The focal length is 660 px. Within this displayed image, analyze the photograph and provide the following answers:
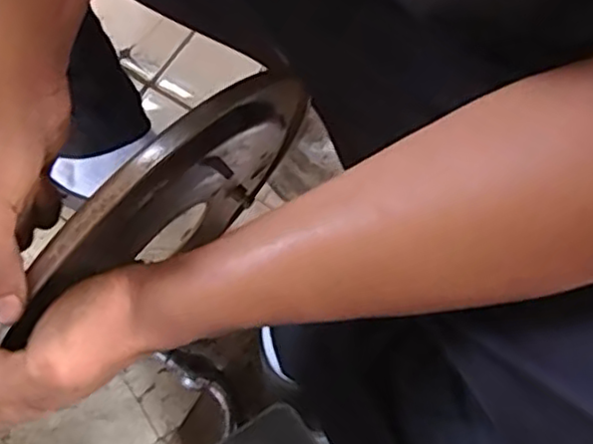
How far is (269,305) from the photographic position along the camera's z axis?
0.997ft

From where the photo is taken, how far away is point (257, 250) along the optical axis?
310mm

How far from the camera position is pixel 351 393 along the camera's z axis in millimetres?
418

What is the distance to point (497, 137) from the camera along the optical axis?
279 millimetres

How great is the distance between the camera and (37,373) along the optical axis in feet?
0.936

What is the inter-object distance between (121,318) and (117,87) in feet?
0.931

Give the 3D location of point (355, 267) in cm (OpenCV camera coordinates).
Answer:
(2.3, 2.0, 29.0)

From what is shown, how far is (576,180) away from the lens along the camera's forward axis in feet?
0.841

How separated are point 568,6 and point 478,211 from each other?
77 mm

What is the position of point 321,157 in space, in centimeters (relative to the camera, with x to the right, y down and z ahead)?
(1.8, -5.4, 57.5)

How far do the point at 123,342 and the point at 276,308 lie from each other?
77 millimetres

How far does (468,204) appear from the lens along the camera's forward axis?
27.2cm

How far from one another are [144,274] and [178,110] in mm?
403

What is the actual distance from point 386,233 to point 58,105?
0.571 feet

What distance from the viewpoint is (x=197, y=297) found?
0.309m

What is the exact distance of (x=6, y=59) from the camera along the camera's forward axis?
285 millimetres

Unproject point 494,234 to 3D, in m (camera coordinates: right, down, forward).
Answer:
(0.074, 0.005, 0.268)
